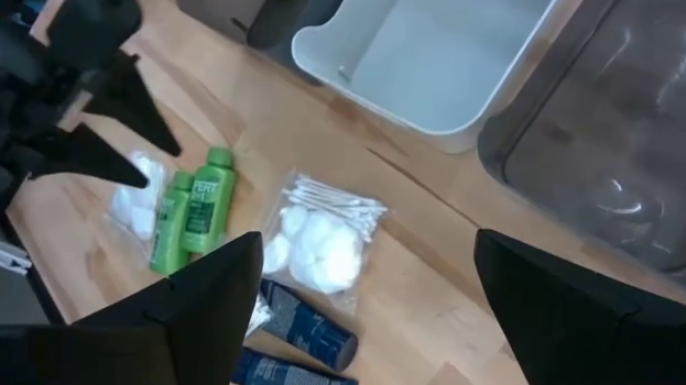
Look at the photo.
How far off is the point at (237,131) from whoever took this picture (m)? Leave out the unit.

0.356

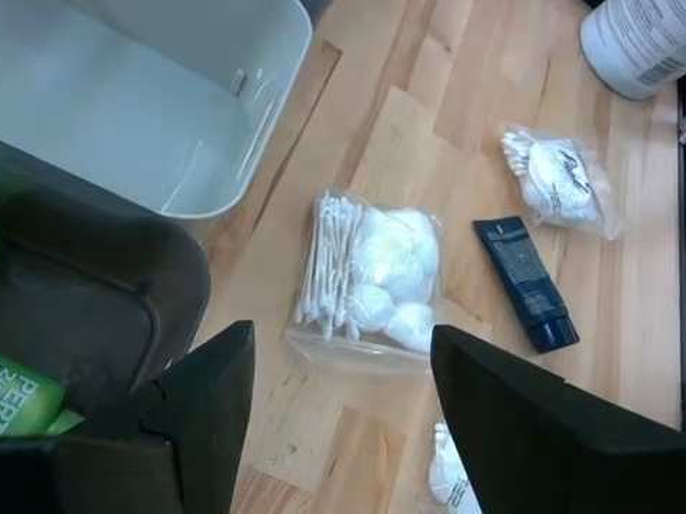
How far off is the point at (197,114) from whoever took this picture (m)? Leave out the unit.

0.270

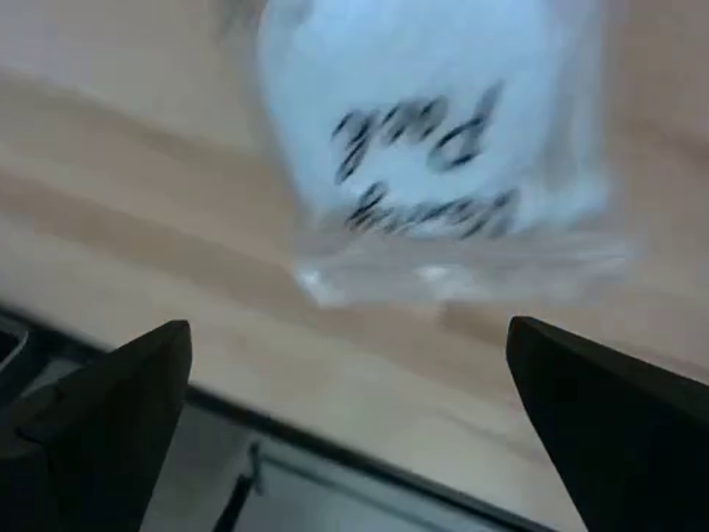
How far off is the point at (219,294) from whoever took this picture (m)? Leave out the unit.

0.194

